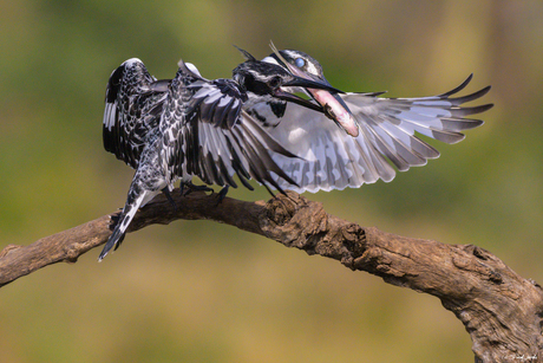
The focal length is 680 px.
true distance point 17,267 to the flying kingfisher at pixel 358,129: 32.4 cm
range to the flying kingfisher at pixel 358,129: 60.7 cm
point 432,257 depth value: 53.0 cm
point 17,267 distance from lens: 59.9 cm
depth to point 231,123: 45.5 cm
spatial distance point 400,160 to point 432,257: 10.6 cm
